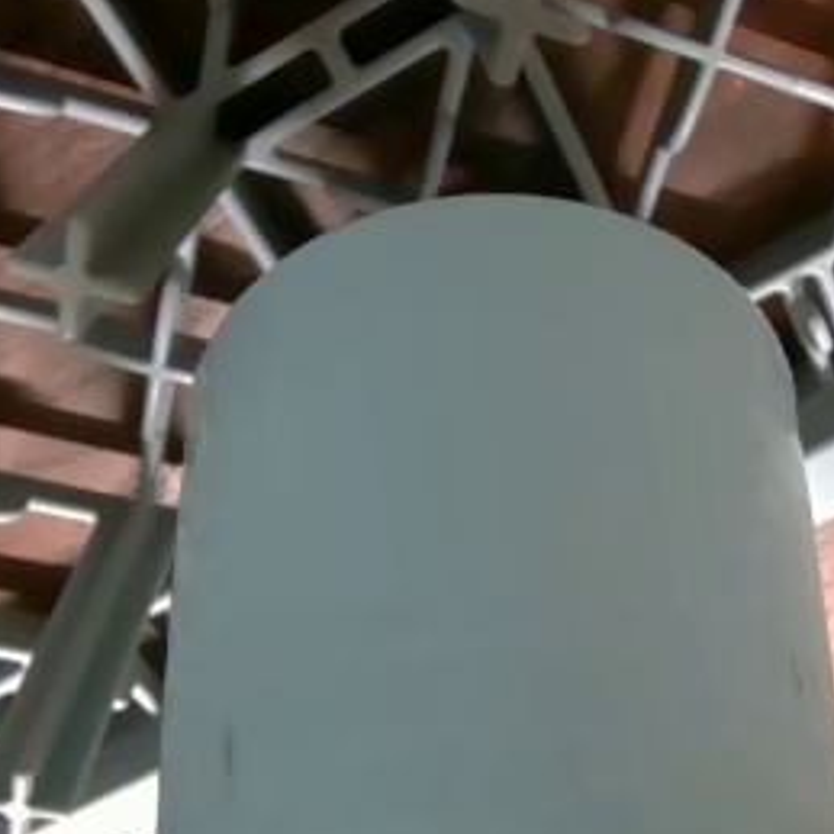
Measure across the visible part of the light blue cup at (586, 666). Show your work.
Real span ~ 6.0 cm
Edge pixels: (169, 666), (832, 666)
Apparent span = 832 - 169 = 663 px
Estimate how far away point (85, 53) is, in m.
0.17
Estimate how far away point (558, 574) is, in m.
0.08
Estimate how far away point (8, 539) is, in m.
0.21
